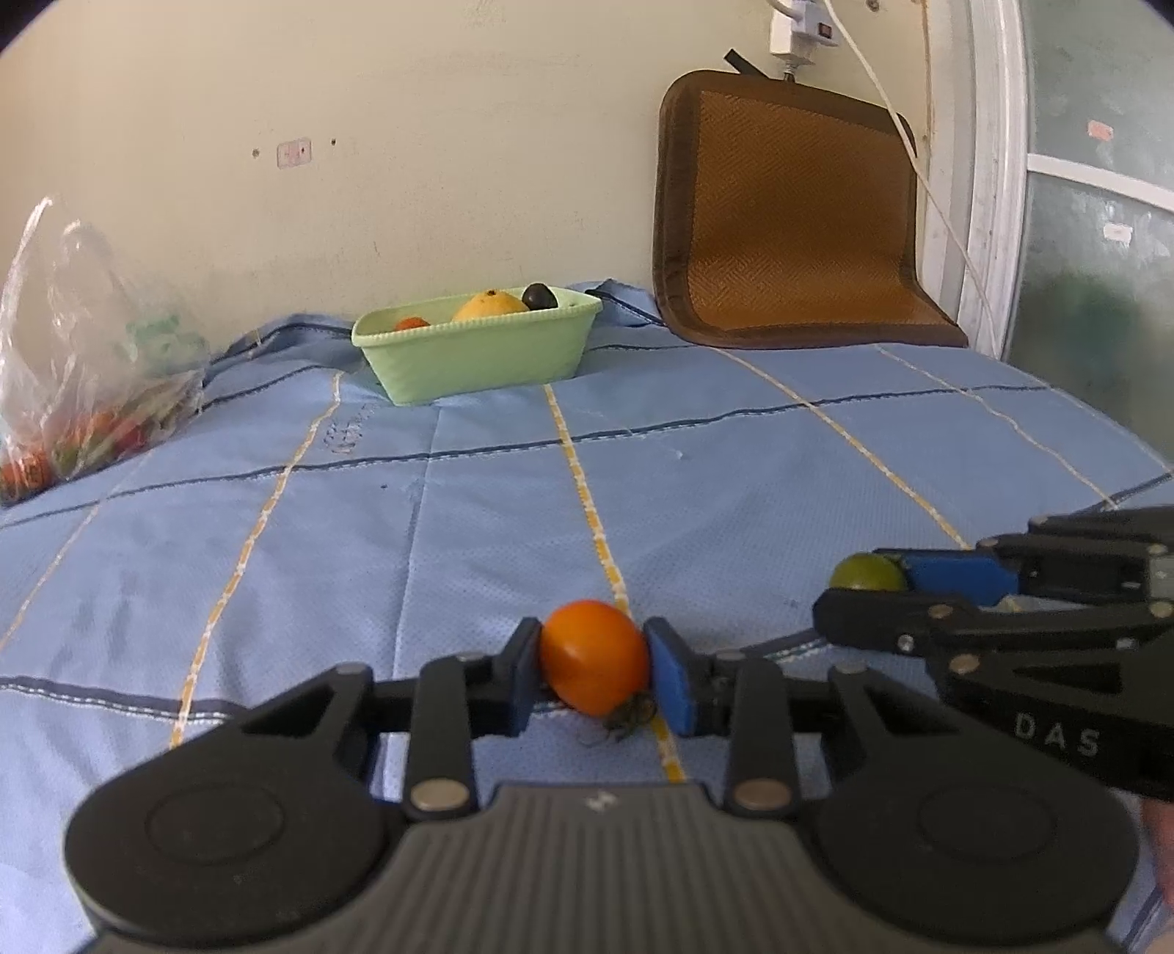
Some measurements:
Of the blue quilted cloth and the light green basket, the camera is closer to the blue quilted cloth.
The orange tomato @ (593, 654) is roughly 2.7 cm across.
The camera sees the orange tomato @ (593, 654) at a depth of 13.2 cm.
